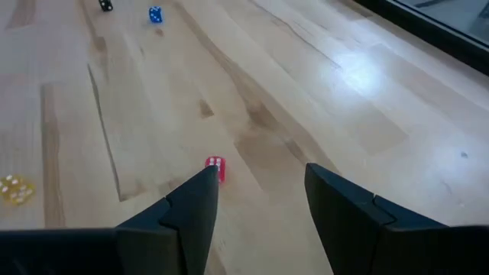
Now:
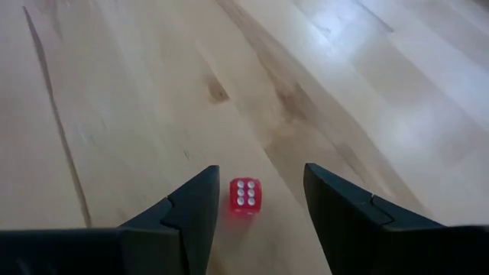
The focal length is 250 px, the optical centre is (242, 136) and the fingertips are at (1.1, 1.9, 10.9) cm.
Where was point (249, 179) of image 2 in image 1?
[218, 157]
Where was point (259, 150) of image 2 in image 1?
[231, 144]
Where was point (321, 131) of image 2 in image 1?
[277, 134]
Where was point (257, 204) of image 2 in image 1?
[221, 172]
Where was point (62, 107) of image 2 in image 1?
[107, 123]
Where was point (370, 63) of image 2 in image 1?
[322, 92]
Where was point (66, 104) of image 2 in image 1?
[109, 121]
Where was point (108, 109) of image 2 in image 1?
[135, 122]
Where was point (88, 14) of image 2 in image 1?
[126, 67]
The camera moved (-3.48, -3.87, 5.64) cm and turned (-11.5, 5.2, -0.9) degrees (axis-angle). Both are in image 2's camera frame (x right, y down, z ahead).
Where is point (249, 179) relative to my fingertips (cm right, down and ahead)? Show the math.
Same point in image 1: (218, 157)
Lens distortion: small
Corrected for the turn = (218, 157) rotated by (11.5, -5.2, 0.9) degrees = (195, 106)
Shift in y = 106 - 179 = -73 px
Pixels from centre = 106 - 136 = -30 px
Depth = (focal length * move down - pixels from centre * move ahead) / shift = (250 * (-3.87) - (-30) * 5.64) / (-73) = (-967.5 - (-169.2)) / (-73) = -798.3 / (-73) = 10.9 cm
Right of the camera = (x - centre x) * depth / focal length = (249 - 242) * 10.9 / 250 = 0.3 cm
Down from the camera = (y - centre y) * depth / focal length = (179 - 136) * 10.9 / 250 = 1.9 cm
From the fingertips = (right, down, depth) - fingertips = (0.3, 1.9, 10.9) - (1.1, 1.9, 10.9) = (-0.8, 0.0, 0.0) cm
Would closing now pinch that exact spot? yes
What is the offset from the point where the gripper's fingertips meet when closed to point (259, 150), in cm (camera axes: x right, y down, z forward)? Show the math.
Same point in image 1: (231, 144)
Lens distortion: small
Corrected for the turn = (231, 144) rotated by (11.5, -5.2, 0.9) degrees = (208, 93)
Shift in y = 93 - 150 = -57 px
Pixels from centre = 93 - 136 = -43 px
Depth = (focal length * move down - pixels from centre * move ahead) / shift = (250 * (-3.87) - (-43) * 5.64) / (-57) = (-967.5 - (-242.52)) / (-57) = -724.98 / (-57) = 12.7 cm
Right of the camera = (x - centre x) * depth / focal length = (259 - 242) * 12.7 / 250 = 0.9 cm
Down from the camera = (y - centre y) * depth / focal length = (150 - 136) * 12.7 / 250 = 0.7 cm
From the fingertips = (right, down, depth) - fingertips = (0.9, 0.7, 12.7) - (1.1, 1.9, 10.9) = (-0.2, -1.2, 1.8) cm
Would closing now pinch that exact spot? no
